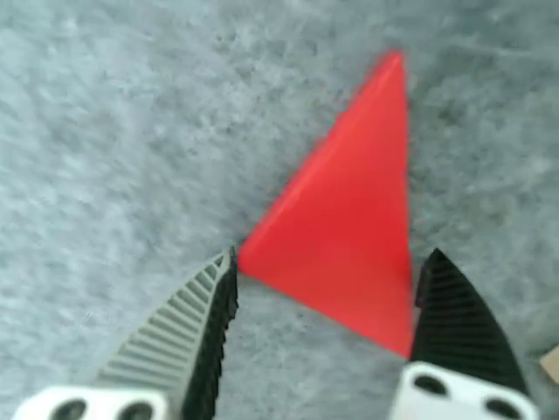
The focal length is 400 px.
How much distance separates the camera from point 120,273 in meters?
0.109

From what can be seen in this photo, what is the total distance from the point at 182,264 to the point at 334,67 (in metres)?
0.063

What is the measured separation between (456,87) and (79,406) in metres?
0.097

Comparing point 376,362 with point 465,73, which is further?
point 376,362

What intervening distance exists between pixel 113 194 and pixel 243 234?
0.111 ft

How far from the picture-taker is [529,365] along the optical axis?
126mm

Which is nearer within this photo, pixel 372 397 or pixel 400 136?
pixel 400 136

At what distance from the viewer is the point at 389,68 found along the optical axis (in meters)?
0.083

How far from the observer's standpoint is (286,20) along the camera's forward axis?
8.1 cm

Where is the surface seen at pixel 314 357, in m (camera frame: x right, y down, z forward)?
(0.013, 0.047, 0.123)

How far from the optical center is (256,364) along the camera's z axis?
0.408 feet

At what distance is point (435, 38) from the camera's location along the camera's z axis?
0.082m

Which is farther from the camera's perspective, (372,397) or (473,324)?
(372,397)

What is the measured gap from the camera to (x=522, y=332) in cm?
12.1

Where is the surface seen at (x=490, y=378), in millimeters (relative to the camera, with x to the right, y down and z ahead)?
(40, 31, 73)

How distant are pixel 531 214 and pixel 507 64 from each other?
1.59 inches

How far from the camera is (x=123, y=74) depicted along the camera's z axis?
86mm

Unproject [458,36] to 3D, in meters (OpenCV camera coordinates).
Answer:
(0.038, -0.035, 0.082)

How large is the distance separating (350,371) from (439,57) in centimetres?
9.5

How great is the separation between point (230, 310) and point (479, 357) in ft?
0.184

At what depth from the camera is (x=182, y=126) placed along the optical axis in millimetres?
91
